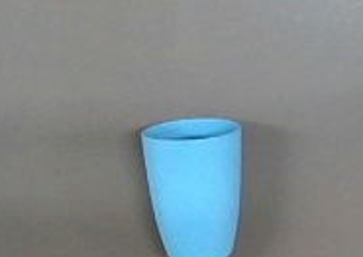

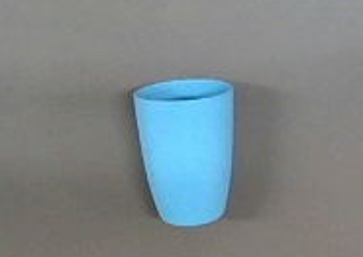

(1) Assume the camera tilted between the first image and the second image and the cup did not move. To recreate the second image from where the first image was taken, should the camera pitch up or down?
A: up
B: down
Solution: B
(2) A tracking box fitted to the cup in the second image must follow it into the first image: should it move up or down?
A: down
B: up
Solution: A
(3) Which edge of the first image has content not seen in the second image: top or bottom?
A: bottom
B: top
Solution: B
